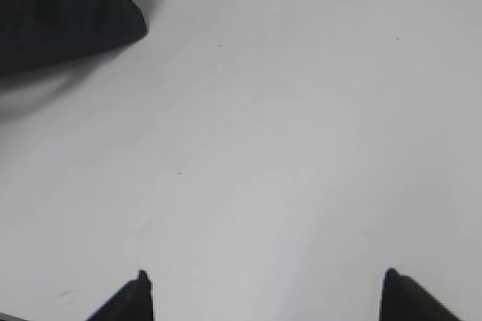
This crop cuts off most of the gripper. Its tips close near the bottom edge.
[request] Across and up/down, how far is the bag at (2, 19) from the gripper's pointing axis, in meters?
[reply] It's 0.169 m to the left and 0.038 m up in the gripper's frame.
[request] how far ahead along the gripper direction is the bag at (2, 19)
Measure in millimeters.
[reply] 273 mm along the approach axis.
